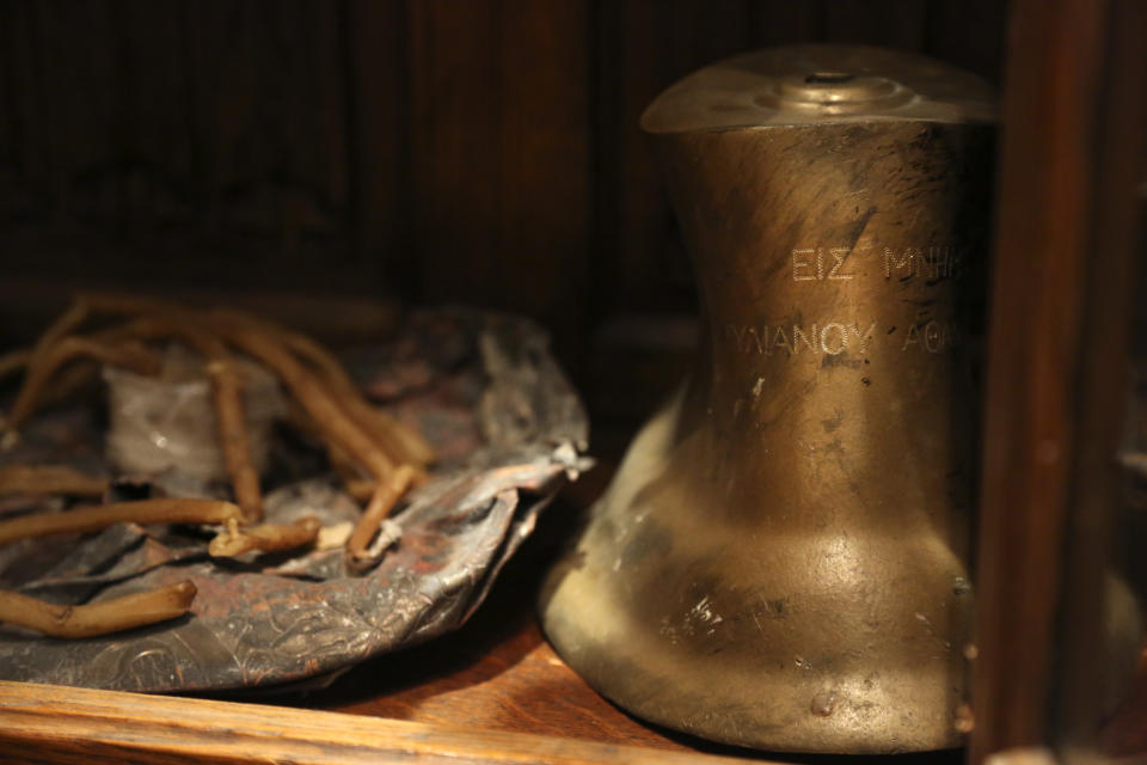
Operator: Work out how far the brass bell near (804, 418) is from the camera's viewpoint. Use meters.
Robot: 0.565
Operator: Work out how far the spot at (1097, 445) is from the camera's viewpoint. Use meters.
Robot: 0.423
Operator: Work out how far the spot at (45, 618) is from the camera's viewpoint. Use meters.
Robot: 0.561
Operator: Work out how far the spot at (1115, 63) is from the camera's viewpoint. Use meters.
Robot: 0.410
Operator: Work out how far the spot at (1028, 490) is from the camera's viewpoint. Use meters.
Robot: 0.429
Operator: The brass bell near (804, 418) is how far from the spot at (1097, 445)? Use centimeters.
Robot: 15.1
